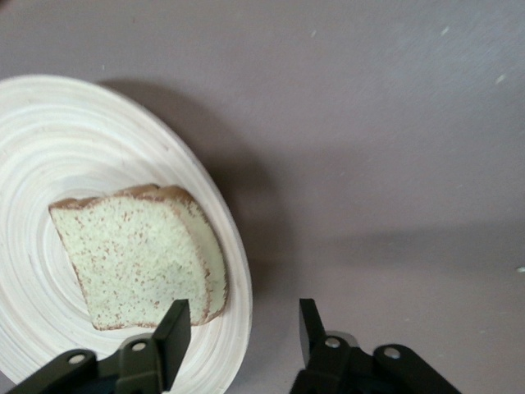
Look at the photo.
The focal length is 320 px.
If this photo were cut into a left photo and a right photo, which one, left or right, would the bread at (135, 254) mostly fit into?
left

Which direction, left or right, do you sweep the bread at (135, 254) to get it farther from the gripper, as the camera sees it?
left

